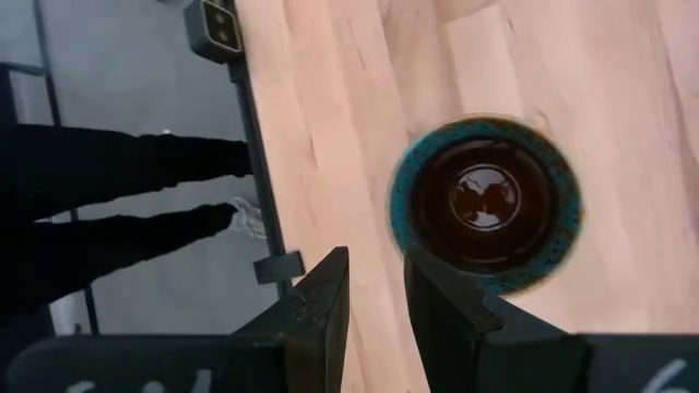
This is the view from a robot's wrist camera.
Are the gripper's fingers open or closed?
Open, with a gap between them
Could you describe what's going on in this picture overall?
The view looks down on a light wooden tabletop with a round dish that has a blue-green rim and a shiny dark brown inside. Black gripper fingers reach in from the bottom edge. On the left, beyond the table's edge, someone's legs in black clothing can be seen above a grey floor.
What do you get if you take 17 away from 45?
28
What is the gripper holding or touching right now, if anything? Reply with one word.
Nothing
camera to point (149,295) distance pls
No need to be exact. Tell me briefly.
Depth: 1582 mm.
